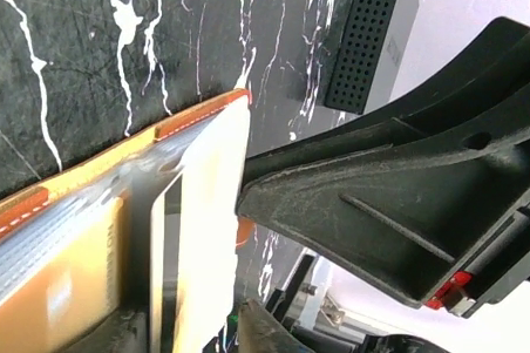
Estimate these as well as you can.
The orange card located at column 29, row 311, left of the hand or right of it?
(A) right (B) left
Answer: B
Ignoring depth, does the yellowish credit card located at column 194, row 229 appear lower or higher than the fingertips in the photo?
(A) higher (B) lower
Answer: A
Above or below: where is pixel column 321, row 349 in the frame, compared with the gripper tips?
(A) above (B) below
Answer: B
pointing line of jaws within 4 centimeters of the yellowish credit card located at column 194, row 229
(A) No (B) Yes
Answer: B
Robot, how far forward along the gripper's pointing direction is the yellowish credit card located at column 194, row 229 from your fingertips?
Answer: 1.3 centimeters
